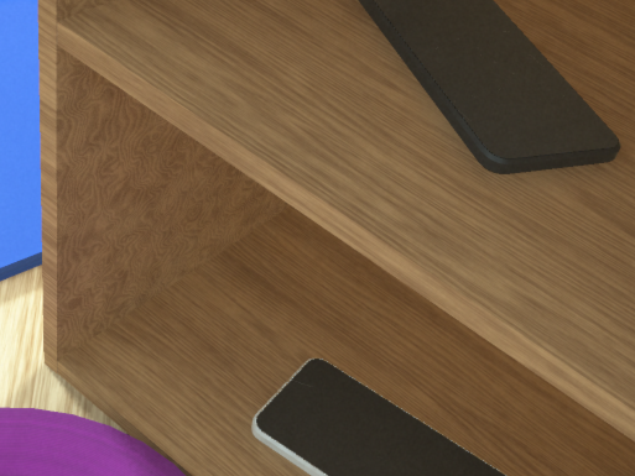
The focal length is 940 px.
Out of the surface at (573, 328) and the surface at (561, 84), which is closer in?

The surface at (573, 328)

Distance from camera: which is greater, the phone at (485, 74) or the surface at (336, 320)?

The surface at (336, 320)

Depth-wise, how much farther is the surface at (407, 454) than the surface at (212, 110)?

16.8 cm

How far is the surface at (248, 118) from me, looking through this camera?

38.5 cm

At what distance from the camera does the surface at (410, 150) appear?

39.0 cm

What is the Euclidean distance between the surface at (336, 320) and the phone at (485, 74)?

24.8 cm

